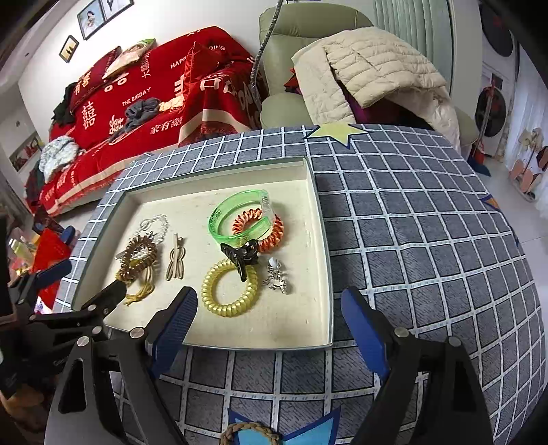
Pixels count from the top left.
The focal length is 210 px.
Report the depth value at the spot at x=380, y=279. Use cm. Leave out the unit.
17.0
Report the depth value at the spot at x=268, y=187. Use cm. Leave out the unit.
26.9
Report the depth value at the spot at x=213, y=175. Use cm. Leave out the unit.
26.8
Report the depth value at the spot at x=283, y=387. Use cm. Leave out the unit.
13.1
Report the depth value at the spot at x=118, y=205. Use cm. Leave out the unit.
27.3
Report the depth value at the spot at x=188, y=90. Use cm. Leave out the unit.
84.7
